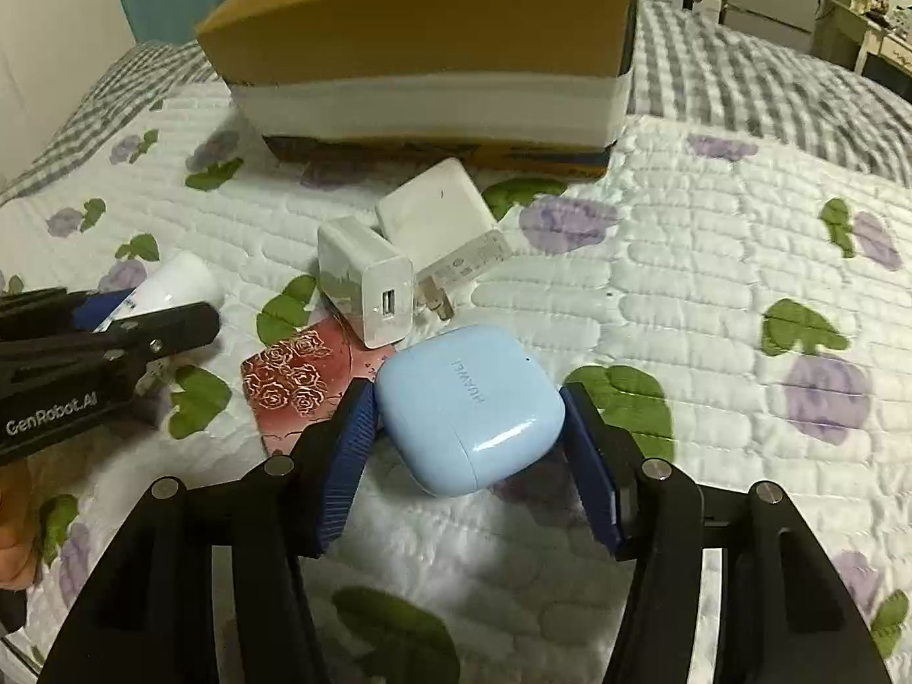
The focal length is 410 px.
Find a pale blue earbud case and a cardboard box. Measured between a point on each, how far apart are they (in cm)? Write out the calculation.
Pale blue earbud case: pixel (466, 410), depth ≈ 9.7 cm
Cardboard box: pixel (470, 32), depth ≈ 13.5 cm
Gap in the image plane ≈ 12.7 cm
Depth gap = 13.5 - 9.7 = 3.8 cm
Total distance = sqrt(gap in the image plane^2 + depth gap^2) = sqrt(12.7^2 + 3.8^2) = 13.3 cm
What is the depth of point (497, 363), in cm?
10.7
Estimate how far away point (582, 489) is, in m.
0.084
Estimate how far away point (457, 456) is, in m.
0.089
